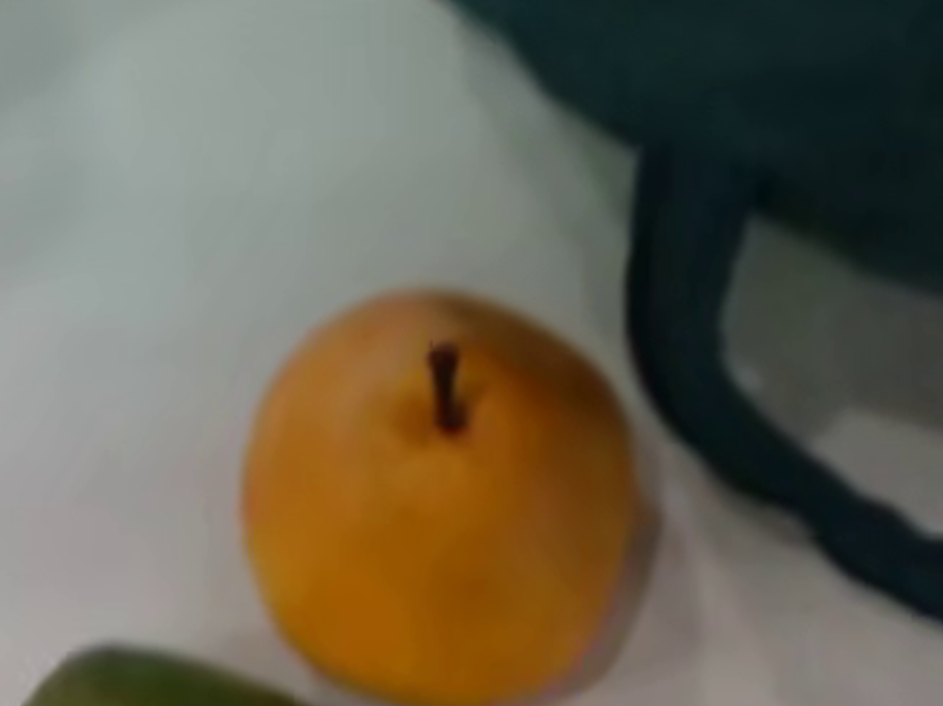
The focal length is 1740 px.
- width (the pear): 0.072 metres
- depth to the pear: 0.284 metres
